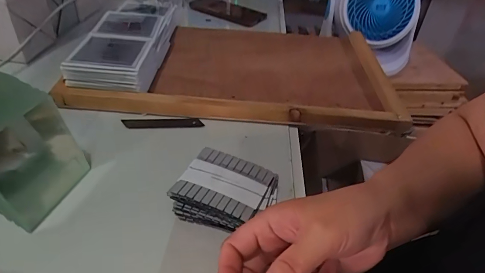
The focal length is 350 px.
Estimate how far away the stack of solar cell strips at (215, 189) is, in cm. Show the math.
Edge pixels: (184, 171), (275, 203)
Actual span: about 9.9 cm
Span in the image = sqrt((275 - 184)^2 + (203 - 171)^2) = 96 px
Depth = focal length * actual span / span in the image = 350 * 9.9 / 96 = 36.1 cm
